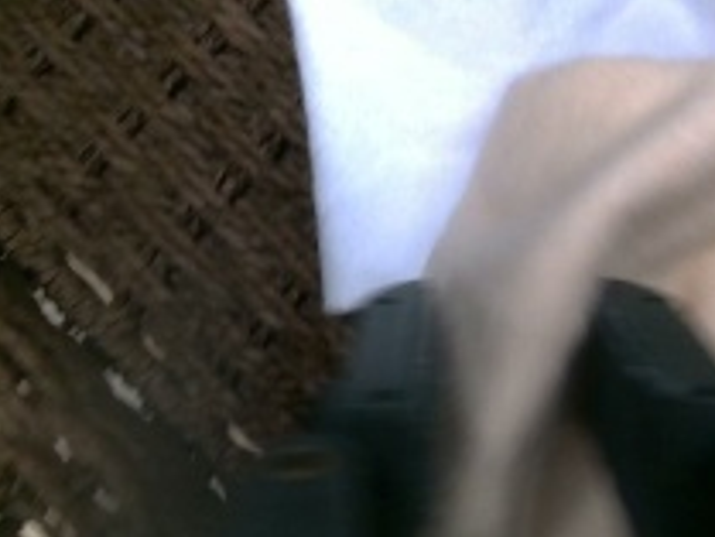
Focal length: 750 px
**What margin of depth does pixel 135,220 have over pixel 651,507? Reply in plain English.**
9.4cm.

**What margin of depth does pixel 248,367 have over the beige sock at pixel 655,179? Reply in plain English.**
7.2cm.

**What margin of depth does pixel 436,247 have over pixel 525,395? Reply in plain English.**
4.9cm.

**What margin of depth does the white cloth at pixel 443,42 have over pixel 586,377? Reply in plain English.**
5.0cm.

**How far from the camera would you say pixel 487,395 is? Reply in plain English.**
The camera is 8.7cm from pixel 487,395.

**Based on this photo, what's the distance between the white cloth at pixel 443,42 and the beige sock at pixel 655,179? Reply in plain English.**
Looks like 6.3cm.

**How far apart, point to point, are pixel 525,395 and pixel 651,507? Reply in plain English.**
Straight line: 2.0cm.

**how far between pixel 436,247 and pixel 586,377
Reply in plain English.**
My estimate is 5.1cm.

